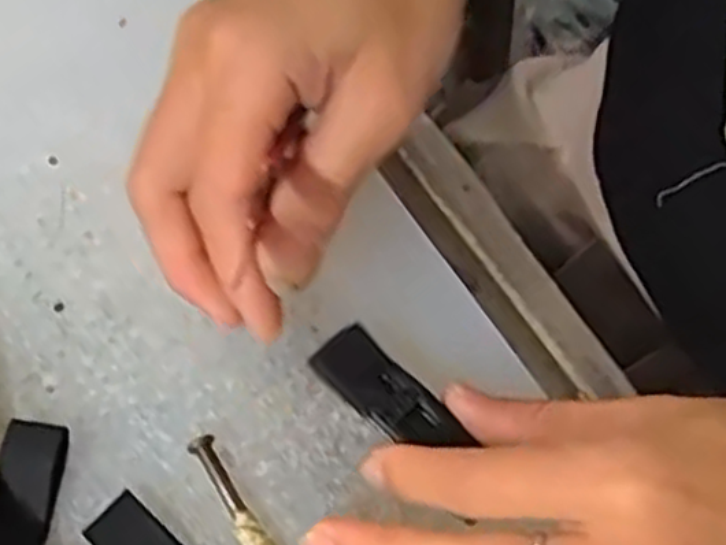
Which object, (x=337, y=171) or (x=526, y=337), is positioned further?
(x=526, y=337)

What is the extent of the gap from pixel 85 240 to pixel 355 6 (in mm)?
114

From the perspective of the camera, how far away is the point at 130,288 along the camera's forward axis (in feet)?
0.967

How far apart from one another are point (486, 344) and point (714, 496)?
0.103 metres

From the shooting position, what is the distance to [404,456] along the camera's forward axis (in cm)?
24.8

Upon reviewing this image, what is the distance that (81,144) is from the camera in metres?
0.313

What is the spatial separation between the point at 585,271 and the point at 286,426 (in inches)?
7.60

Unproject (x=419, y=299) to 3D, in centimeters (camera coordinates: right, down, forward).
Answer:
(1.8, 0.9, 31.3)

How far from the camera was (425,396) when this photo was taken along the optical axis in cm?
26.2

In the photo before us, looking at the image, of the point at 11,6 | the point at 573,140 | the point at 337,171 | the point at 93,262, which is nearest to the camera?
the point at 337,171

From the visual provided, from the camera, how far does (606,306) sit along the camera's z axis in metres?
0.417

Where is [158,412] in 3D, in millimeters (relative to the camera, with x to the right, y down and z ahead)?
(-60, 41, 279)

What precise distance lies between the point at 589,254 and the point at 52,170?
0.229m

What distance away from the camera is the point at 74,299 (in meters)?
0.293

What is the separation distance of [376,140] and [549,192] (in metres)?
0.196

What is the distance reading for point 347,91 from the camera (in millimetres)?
254

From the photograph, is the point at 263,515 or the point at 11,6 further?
the point at 11,6

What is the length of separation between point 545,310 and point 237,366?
0.336 feet

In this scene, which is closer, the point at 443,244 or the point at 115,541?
the point at 115,541

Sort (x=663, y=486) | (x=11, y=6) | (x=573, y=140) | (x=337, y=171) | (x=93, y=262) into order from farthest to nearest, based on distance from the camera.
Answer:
(x=573, y=140) → (x=11, y=6) → (x=93, y=262) → (x=337, y=171) → (x=663, y=486)

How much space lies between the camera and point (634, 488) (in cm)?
21.3

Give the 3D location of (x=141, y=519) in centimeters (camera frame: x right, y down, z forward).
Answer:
(-6.2, 6.9, 26.1)

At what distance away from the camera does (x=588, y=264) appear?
423mm
